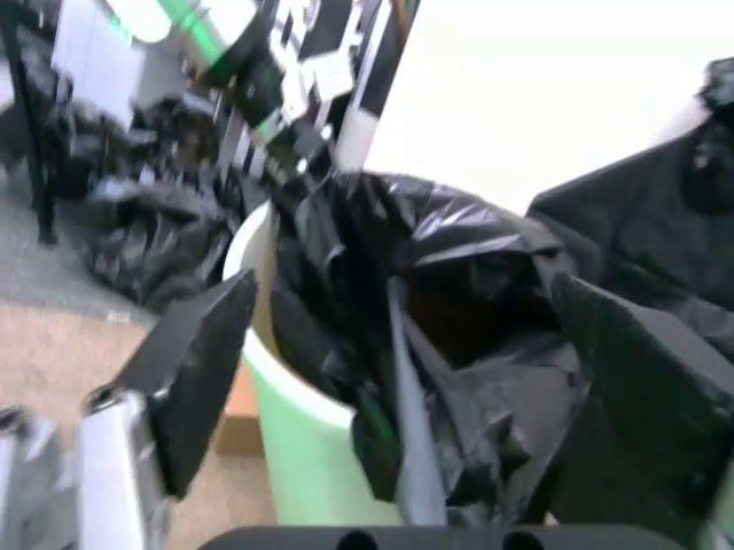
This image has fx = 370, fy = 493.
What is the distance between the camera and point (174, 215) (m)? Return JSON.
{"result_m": 0.870}

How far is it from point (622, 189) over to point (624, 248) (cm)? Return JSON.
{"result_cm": 5.0}

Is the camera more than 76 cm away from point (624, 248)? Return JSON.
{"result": false}

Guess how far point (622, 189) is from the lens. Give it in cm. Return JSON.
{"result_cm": 41.4}

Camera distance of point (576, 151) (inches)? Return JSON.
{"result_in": 19.4}

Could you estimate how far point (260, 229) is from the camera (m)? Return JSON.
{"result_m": 0.313}

